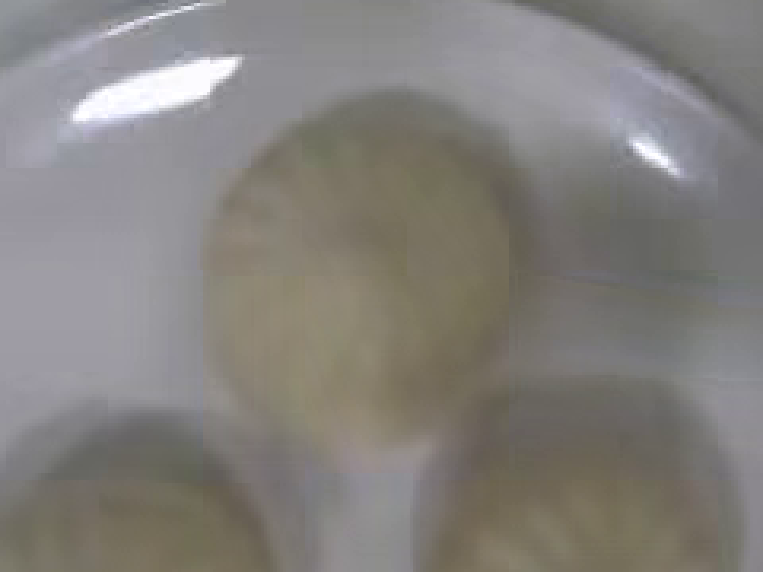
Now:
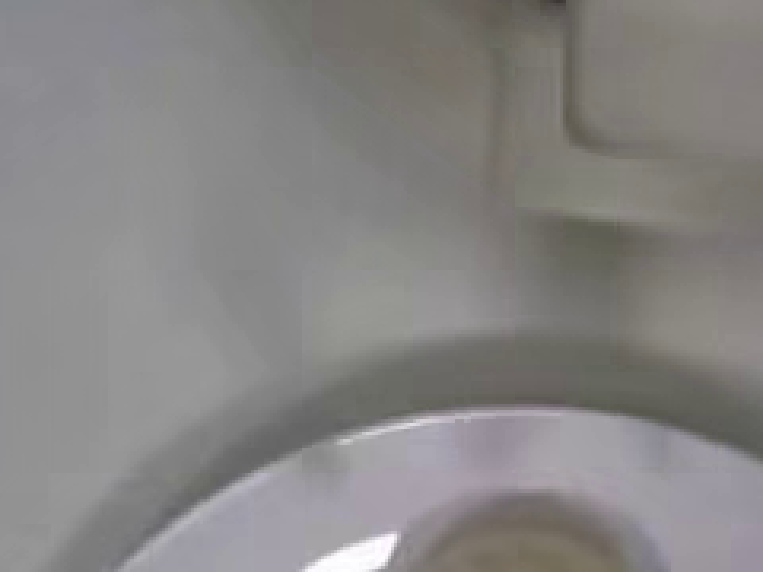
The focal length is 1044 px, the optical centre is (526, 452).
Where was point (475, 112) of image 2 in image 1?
out of view
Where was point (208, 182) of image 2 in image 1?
out of view
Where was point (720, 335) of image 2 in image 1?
out of view
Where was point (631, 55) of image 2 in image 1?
out of view
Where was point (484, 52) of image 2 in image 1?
out of view
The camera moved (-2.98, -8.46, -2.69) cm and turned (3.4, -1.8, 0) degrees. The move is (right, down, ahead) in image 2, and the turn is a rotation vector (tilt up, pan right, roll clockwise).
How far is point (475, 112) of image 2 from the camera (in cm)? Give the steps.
Match in image 1: out of view, so can't triangulate
Estimated depth ≈ 31.7 cm
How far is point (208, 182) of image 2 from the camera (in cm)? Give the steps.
Match in image 1: out of view, so can't triangulate
Estimated depth ≈ 31.0 cm
